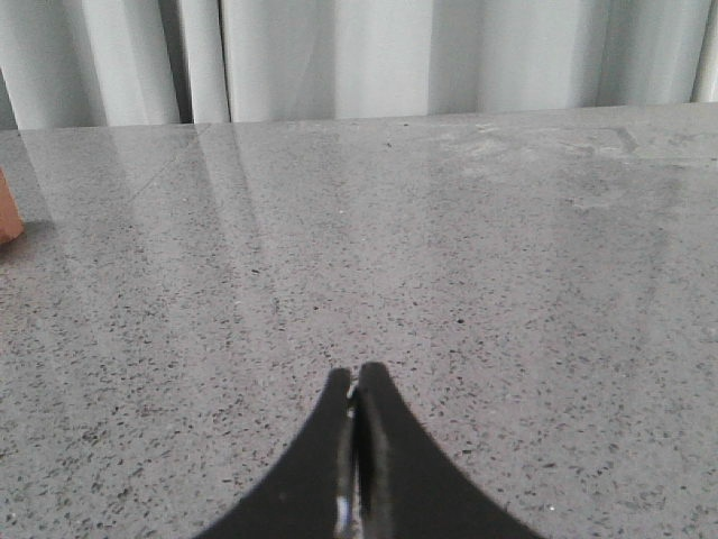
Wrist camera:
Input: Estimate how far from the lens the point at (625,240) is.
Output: 34.1 cm
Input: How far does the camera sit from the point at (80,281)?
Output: 32.8 cm
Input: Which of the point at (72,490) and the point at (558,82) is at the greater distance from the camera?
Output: the point at (558,82)
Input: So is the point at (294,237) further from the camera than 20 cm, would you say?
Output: yes
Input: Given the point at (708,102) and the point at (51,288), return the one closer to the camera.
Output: the point at (51,288)
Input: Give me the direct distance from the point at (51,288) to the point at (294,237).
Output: 14.6 cm
